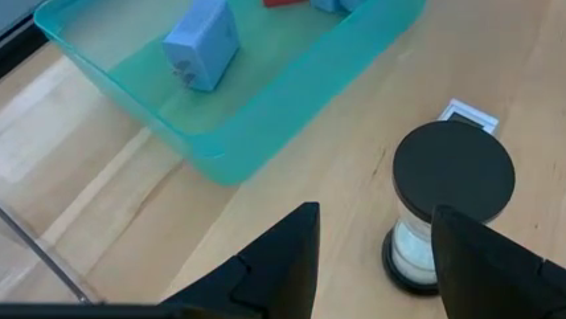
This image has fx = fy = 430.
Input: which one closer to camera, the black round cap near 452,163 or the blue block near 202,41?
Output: the black round cap
